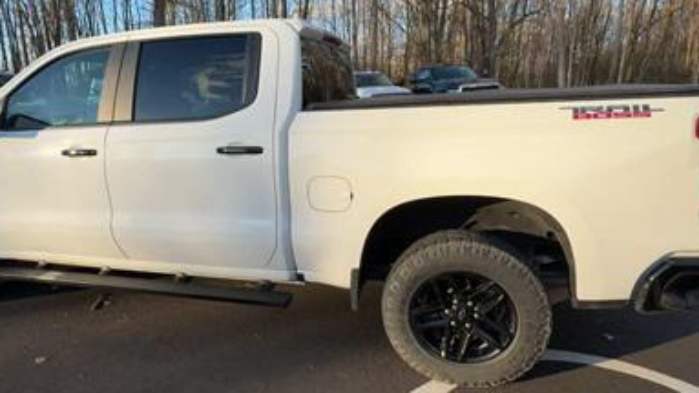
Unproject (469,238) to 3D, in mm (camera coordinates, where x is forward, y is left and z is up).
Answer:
(3061, -626, -222)

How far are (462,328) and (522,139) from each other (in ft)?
3.55

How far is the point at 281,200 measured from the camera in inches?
125

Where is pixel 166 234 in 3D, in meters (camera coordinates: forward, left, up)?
(3.43, 1.14, -0.24)

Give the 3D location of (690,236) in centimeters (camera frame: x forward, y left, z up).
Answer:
(279, -158, -19)

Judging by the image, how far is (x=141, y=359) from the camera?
3.36m

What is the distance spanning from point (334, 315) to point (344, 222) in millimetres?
1147

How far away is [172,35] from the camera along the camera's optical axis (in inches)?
134

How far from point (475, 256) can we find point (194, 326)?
6.48ft

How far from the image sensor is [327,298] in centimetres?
432

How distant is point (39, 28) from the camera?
76.4 feet

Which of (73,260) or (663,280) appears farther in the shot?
(73,260)

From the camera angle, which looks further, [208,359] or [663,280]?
[208,359]

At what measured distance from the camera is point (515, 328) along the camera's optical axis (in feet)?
10.1

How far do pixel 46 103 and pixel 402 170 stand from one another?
2426 mm

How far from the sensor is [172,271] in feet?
11.7

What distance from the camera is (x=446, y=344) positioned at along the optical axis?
3.18 m

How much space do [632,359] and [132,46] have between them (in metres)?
3.55

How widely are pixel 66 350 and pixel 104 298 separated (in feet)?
2.69

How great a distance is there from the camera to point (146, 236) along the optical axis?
347 cm

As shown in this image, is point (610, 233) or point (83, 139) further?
point (83, 139)
